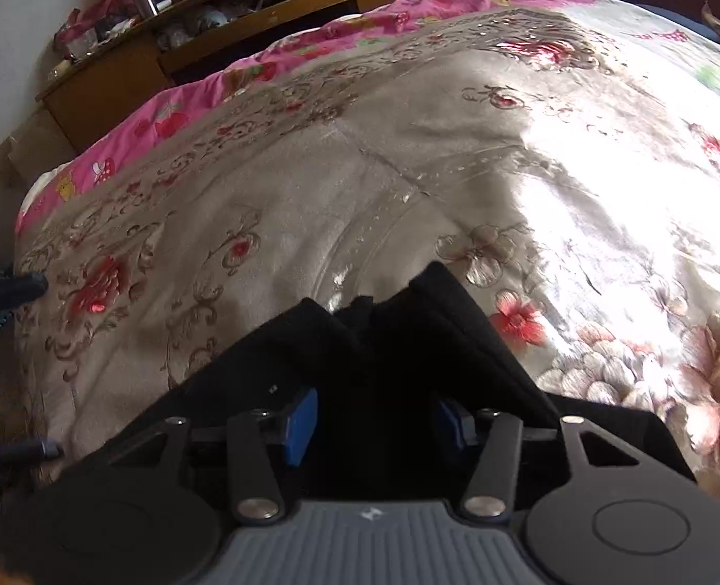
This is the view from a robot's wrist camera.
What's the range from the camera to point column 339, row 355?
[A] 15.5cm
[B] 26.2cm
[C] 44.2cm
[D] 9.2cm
[A] 15.5cm
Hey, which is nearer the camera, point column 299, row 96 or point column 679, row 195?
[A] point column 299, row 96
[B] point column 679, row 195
[B] point column 679, row 195
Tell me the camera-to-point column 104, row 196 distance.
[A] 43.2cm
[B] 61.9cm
[A] 43.2cm
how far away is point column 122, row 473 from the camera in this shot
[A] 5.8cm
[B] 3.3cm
[A] 5.8cm
